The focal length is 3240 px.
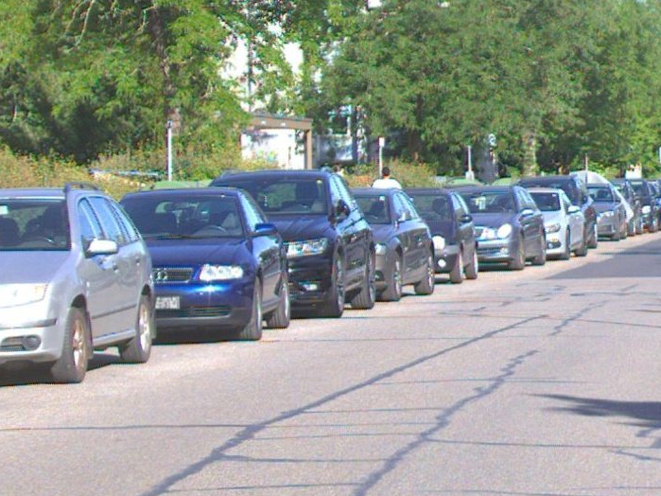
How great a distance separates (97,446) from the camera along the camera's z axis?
18.8 m

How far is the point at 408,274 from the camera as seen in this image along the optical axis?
3946 centimetres

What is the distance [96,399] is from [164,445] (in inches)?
153

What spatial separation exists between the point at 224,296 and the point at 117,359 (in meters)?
4.85

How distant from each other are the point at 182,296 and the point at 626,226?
42172 millimetres

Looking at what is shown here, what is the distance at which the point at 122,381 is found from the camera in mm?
25073

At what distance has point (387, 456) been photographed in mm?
17616

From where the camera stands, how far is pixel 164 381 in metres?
24.7

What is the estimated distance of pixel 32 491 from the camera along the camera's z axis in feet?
53.1

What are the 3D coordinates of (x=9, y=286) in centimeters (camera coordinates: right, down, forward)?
(-230, 28, 2354)

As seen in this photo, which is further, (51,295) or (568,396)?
(51,295)

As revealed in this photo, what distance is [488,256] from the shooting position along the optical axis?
1886 inches

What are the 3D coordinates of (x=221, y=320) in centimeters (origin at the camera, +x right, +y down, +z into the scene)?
(-97, 64, 2905)

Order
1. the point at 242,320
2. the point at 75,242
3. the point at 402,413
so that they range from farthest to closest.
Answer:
1. the point at 242,320
2. the point at 75,242
3. the point at 402,413

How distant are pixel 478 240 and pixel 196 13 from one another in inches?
905

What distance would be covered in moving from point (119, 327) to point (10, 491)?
26.4 feet

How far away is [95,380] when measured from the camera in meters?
23.7

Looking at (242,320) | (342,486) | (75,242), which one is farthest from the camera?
(242,320)

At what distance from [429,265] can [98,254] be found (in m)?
16.1

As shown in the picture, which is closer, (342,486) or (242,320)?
(342,486)

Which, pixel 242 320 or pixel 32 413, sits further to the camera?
pixel 242 320

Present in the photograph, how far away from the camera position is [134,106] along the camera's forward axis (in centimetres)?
8023

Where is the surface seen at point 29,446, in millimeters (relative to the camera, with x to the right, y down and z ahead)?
(-1759, 1152, 19179)
